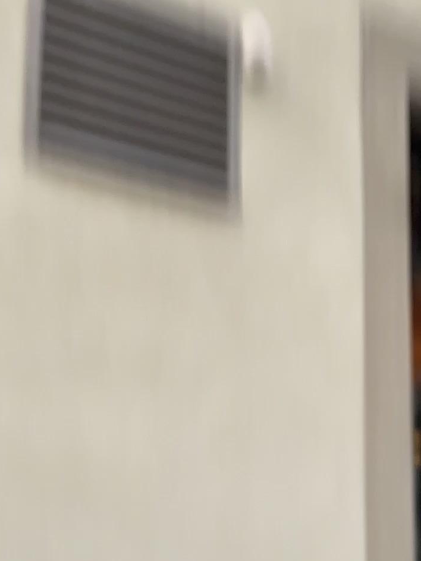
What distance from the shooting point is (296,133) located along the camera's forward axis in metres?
2.76

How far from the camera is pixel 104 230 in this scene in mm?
2357

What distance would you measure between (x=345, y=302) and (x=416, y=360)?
718 millimetres

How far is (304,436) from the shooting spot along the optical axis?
259 cm

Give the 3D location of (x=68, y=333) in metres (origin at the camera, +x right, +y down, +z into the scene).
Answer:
(-0.33, 0.12, 2.25)

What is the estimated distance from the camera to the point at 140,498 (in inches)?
89.9

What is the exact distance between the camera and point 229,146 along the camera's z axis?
103 inches

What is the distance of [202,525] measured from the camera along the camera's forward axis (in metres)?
2.37

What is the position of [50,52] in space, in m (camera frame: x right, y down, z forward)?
(-0.38, -0.54, 2.39)

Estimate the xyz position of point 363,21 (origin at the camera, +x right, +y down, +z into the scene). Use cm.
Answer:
(46, -78, 298)

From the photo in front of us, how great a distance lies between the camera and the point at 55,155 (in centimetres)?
233

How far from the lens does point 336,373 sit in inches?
106

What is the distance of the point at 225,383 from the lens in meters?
2.48
